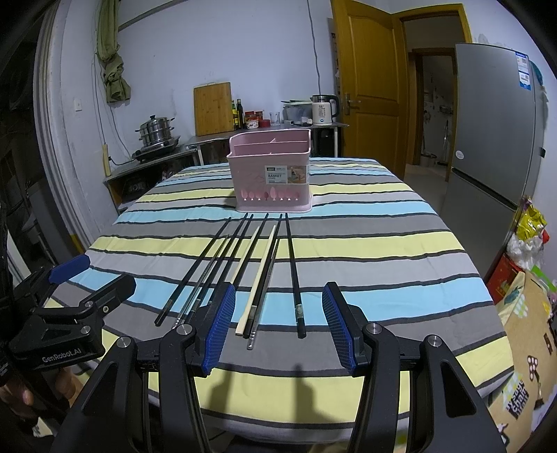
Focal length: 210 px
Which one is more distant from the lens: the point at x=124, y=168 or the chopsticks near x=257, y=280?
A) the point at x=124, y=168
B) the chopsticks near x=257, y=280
A

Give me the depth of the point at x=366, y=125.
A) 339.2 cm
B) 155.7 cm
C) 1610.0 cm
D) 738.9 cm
B

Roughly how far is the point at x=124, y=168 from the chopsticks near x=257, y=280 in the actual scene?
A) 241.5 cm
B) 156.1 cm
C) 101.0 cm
B

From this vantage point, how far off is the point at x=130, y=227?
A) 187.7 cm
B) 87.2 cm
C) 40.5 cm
C

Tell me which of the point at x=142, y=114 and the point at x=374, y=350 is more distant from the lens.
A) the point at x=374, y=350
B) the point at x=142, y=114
B

